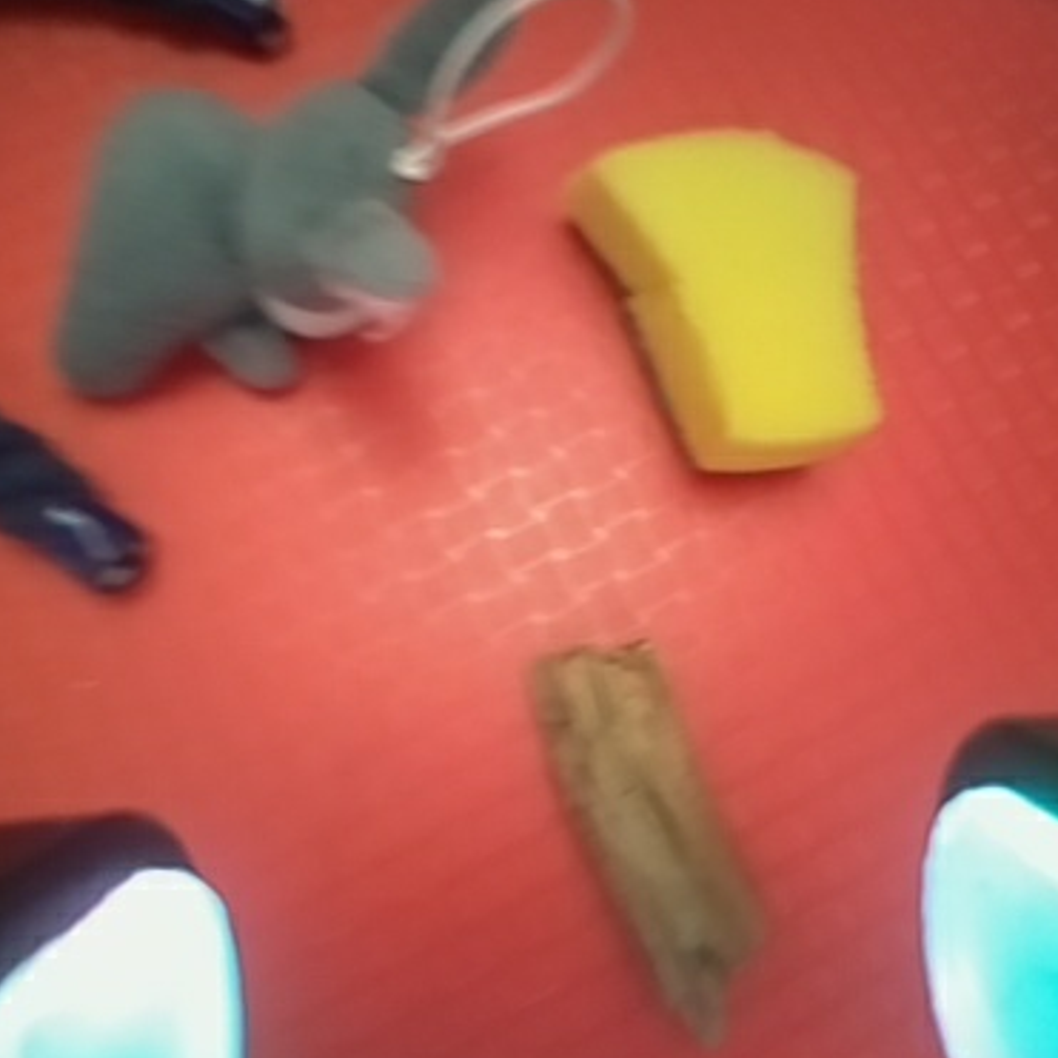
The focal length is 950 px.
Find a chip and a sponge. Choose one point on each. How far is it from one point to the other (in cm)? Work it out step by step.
Chip: pixel (648, 828), depth: about 14.1 cm
Sponge: pixel (748, 300), depth: about 14.6 cm
Gap across the image: about 8.2 cm
Depth gap = 14.6 - 14.1 = 0.5 cm
Total distance = sqrt(gap across the image^2 + depth gap^2) = sqrt(8.2^2 + 0.5^2) = 8.2 cm
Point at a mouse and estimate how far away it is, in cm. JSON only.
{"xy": [260, 226], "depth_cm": 13.0}
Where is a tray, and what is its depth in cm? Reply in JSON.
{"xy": [999, 269], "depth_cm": 18.3}
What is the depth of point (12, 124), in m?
0.168
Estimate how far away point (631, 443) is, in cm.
16.9
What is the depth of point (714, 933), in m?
0.139
